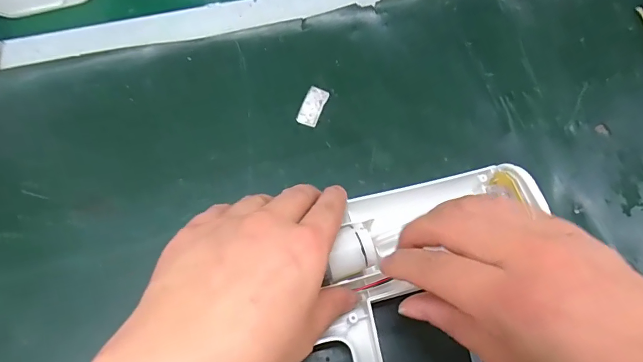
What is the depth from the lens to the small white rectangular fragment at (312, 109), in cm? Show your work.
Edge pixels: (321, 88), (304, 125)
Physical size parallel to the image plane ~ 3.1 cm
Size in pixels = sqrt((321 - 304)**2 + (125 - 88)**2) = 41 px
Focal length ~ 410 px
Depth = focal length * physical size / size in pixels = 410 * 3.1 / 41 = 31.0 cm
